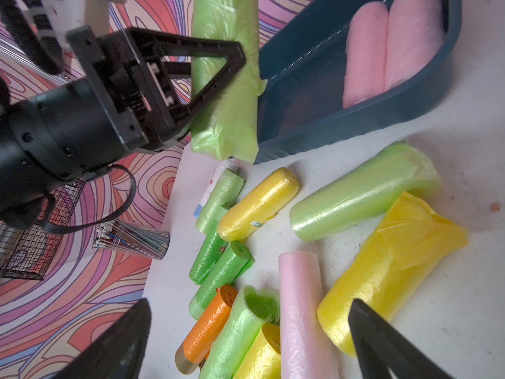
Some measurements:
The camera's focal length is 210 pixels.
**If you numbered the pink roll at (309, 361) and the yellow roll at (414, 237) from left to right, which would get number 1: the pink roll at (309, 361) or the yellow roll at (414, 237)? Answer in JSON.**
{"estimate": "the pink roll"}

**If the gripper shifted slightly right, as seen from its camera, would its distance to the green roll at (361, 195) become larger or smaller? Answer in JSON.**
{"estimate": "smaller"}

**If the pink roll at (309, 361) were moved slightly rightward in the frame, would it get farther from the yellow roll at (414, 237) in the image? Answer in JSON.**
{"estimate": "no"}

**Suppose the green roll at (361, 195) moved straight down the image without any sideways drift. Would it end up in the left half of the frame? Answer in JSON.**
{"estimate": "no"}

